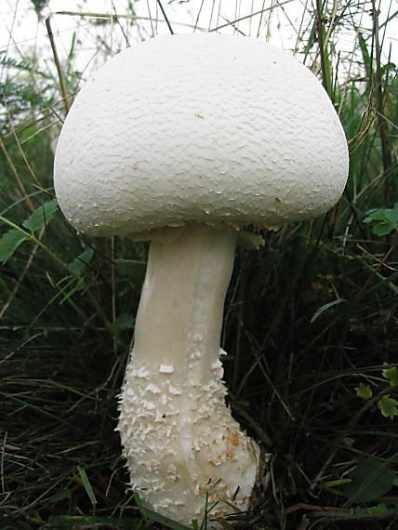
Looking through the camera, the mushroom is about 11.6 inches away.
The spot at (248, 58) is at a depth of 12.0 inches.
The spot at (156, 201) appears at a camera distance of 11.4 inches.
